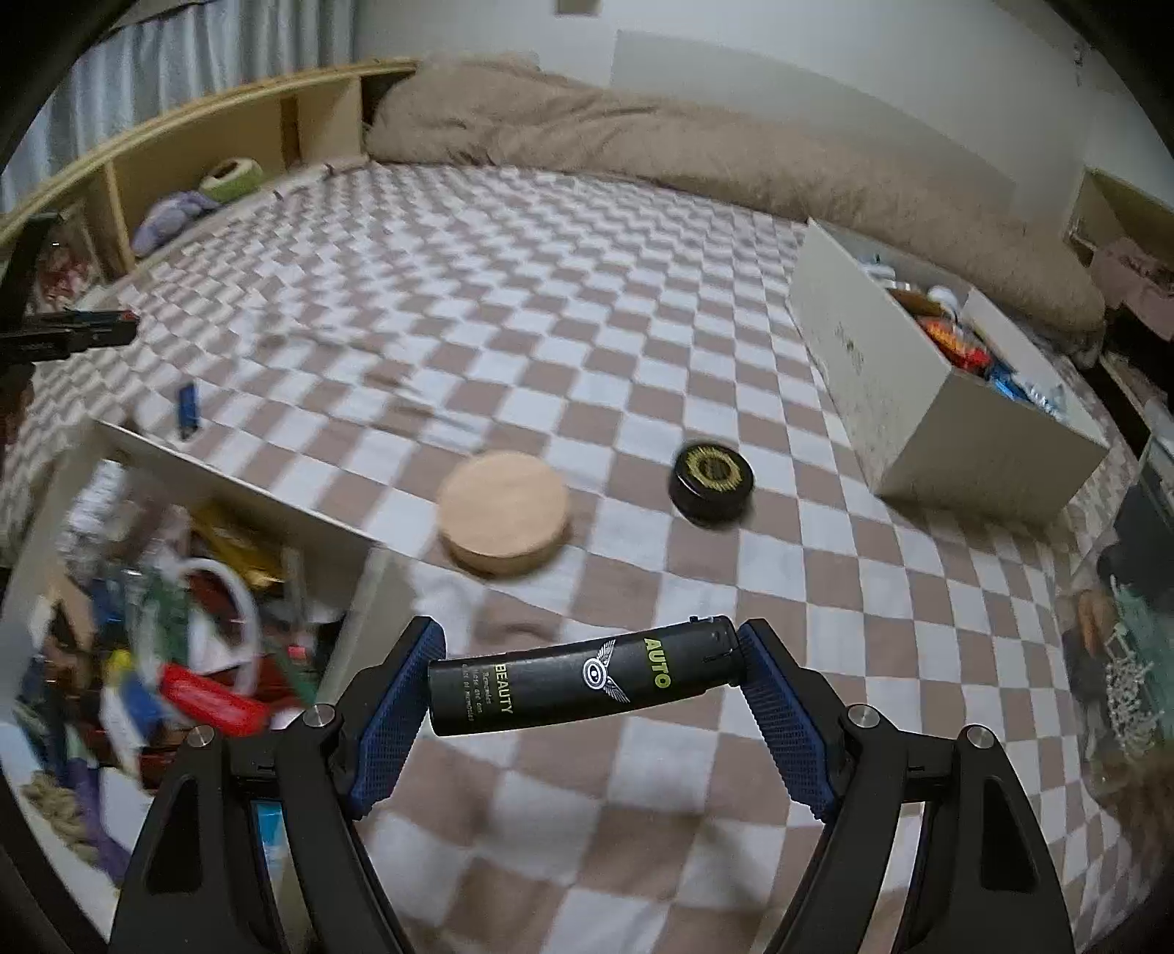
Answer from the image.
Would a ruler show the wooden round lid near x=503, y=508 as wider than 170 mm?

No

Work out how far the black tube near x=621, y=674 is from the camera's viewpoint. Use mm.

95

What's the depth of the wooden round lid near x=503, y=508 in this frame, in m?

0.239

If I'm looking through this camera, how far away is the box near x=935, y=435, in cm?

23.6

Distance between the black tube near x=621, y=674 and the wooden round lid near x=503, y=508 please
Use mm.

157

